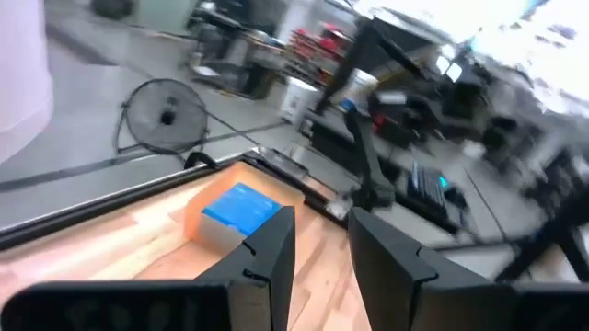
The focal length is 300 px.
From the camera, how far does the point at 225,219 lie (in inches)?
21.86

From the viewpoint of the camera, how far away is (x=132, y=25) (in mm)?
4326

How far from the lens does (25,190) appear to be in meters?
1.60

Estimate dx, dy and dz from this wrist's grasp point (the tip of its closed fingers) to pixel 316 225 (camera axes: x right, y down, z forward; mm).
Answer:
(37, 123, 632)

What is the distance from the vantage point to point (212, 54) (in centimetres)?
396.7

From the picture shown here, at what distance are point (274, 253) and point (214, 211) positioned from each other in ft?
1.71

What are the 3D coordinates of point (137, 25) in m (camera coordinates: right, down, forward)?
(-2.330, -2.094, 4.314)

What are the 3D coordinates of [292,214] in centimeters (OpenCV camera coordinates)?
(-0.2, 1.5, 9.8)

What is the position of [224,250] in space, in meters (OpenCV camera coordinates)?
(-0.133, 0.150, 0.544)

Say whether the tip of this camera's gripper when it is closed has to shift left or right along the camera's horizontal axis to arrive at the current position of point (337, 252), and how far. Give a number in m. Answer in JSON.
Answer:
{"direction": "right", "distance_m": 0.082}

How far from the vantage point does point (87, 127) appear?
231.4 cm

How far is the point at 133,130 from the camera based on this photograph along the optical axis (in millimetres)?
2160

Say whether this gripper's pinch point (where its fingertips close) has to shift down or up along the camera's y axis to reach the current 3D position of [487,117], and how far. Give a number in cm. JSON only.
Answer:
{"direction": "up", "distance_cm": 10.9}

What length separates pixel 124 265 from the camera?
0.43m

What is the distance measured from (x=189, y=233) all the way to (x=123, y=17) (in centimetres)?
491.3

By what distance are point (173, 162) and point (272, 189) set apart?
6.156 ft

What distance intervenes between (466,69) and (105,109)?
293.0cm

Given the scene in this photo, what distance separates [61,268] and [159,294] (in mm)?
479

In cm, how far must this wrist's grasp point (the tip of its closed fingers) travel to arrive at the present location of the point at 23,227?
48.9

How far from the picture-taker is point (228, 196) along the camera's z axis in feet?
2.05

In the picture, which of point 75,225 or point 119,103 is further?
point 119,103

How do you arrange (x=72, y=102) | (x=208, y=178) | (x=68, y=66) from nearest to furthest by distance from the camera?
(x=208, y=178), (x=72, y=102), (x=68, y=66)

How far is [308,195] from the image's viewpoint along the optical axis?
0.84 metres

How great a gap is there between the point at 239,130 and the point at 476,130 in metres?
2.92

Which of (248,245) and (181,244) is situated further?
(181,244)

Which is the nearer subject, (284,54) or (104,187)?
(104,187)

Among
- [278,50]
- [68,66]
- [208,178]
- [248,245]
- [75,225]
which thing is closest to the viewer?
[248,245]
